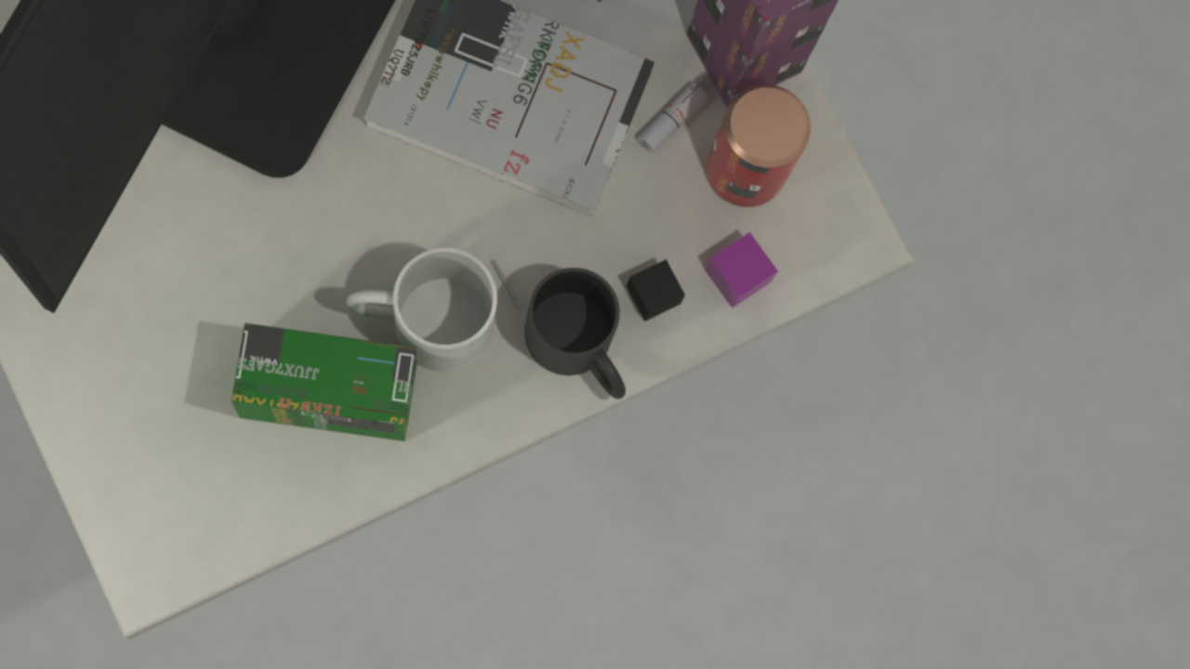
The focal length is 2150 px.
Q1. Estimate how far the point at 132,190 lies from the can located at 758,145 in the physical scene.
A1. approx. 0.50 m

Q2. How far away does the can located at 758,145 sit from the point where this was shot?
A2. approx. 1.62 m

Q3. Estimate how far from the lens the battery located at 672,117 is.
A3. approx. 1.73 m

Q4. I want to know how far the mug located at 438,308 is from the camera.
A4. approx. 1.70 m

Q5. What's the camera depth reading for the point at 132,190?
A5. approx. 1.70 m

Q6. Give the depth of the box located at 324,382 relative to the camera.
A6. approx. 1.61 m

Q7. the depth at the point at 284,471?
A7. approx. 1.67 m

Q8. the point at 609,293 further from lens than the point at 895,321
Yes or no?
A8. no

